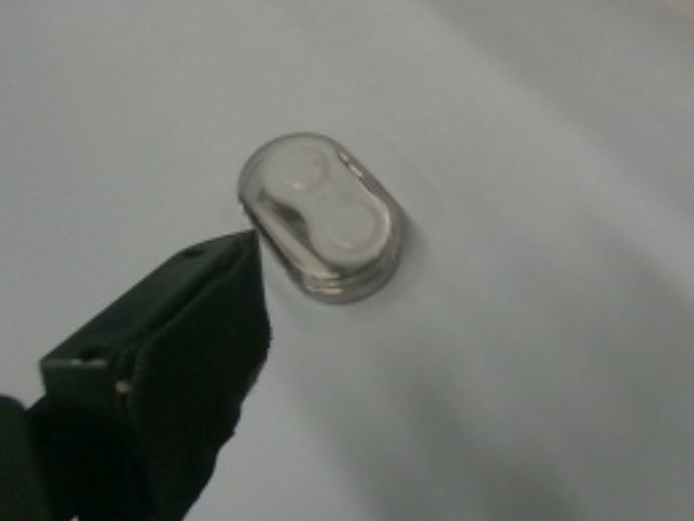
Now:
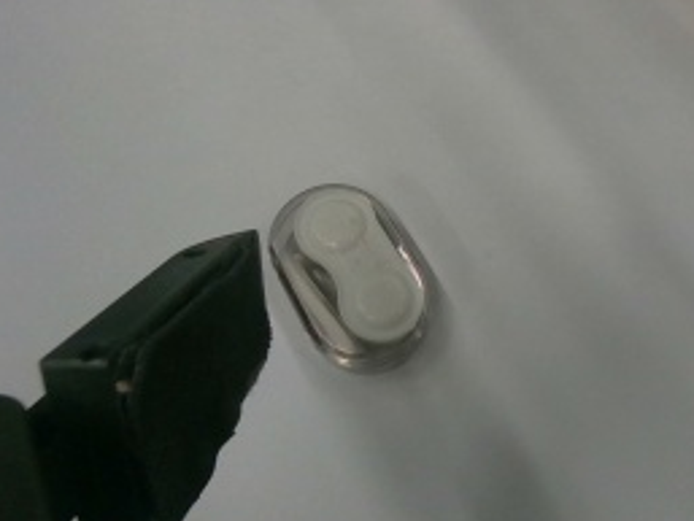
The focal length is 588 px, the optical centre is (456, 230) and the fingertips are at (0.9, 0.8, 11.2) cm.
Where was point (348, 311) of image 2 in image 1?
[320, 241]
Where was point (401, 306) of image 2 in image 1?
[369, 232]
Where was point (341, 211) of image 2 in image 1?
[304, 156]
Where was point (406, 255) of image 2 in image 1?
[369, 188]
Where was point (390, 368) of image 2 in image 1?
[367, 293]
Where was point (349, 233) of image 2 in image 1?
[313, 174]
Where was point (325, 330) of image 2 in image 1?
[300, 262]
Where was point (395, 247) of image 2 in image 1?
[359, 181]
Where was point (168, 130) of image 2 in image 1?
[136, 117]
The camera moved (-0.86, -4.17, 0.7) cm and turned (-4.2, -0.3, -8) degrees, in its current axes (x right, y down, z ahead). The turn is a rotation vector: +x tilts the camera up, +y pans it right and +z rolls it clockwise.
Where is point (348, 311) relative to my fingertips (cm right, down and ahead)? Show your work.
Same point in image 1: (320, 241)
Lens distortion: small
Corrected for the turn = (320, 241) rotated by (4.2, 0.3, 8) degrees = (326, 179)
Shift in y = 179 − 311 = -132 px
Pixels from centre = 179 − 230 = -51 px
Depth = (focal length × move down − pixels from centre × move ahead) ÷ shift = (588 × (-4.17) − (-51) × 0.7) ÷ (-132) = (-2451.96 − (-35.7)) ÷ (-132) = -2416.26 ÷ (-132) = 18.3 cm
Right of the camera = (x − centre x) × depth ÷ focal length = (348 − 456) × 18.3 ÷ 588 = -3.4 cm
Down from the camera = (y − centre y) × depth ÷ focal length = (311 − 230) × 18.3 ÷ 588 = 2.5 cm
From the fingertips = (right, down, depth) − fingertips = (-3.4, 2.5, 18.3) − (0.9, 0.8, 11.2) = (-4.3, 1.7, 7.1) cm
If I closed now, would that point be between the fingertips? no
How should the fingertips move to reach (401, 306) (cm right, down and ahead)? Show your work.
Same point in image 1: (369, 232)
Lens distortion: small
Corrected for the turn = (369, 232) rotated by (4.2, 0.3, 8) degrees = (375, 177)
Shift in y = 177 − 306 = -129 px
Pixels from centre = 177 − 230 = -53 px
Depth = (focal length × move down − pixels from centre × move ahead) ÷ shift = (588 × (-4.17) − (-53) × 0.7) ÷ (-129) = (-2451.96 − (-37.1)) ÷ (-129) = -2414.86 ÷ (-129) = 18.7 cm
Right of the camera = (x − centre x) × depth ÷ focal length = (401 − 456) × 18.7 ÷ 588 = -1.7 cm
Down from the camera = (y − centre y) × depth ÷ focal length = (306 − 230) × 18.7 ÷ 588 = 2.4 cm
From the fingertips = (right, down, depth) − fingertips = (-1.7, 2.4, 18.7) − (0.9, 0.8, 11.2) = (-2.6, 1.6, 7.5) cm
If I closed now, would that point be between the fingertips? no
